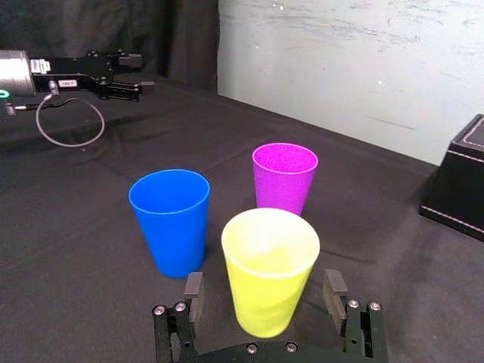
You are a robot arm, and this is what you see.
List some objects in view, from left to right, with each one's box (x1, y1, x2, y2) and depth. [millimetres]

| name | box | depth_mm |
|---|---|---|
| blue cup | [129, 169, 210, 278] | 283 |
| yellow cup | [222, 208, 320, 338] | 232 |
| purple cup | [253, 143, 318, 216] | 266 |
| black leather box | [420, 114, 484, 241] | 318 |

